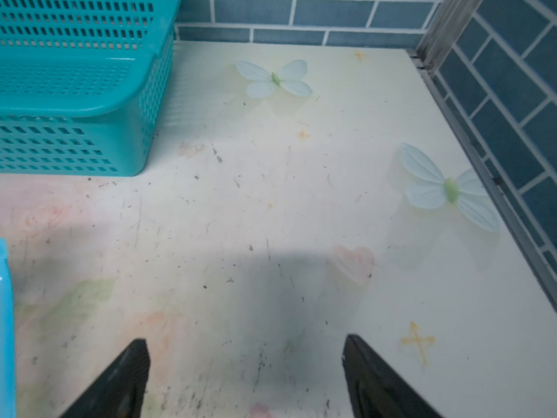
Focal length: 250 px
In the photo, does the light-blue zipper at (0, 319) appear to the left of the hand? Answer yes or no.
Answer:
yes
How far off is the light-blue zipper at (0, 319) from whoever took this picture?
Answer:
0.178 meters
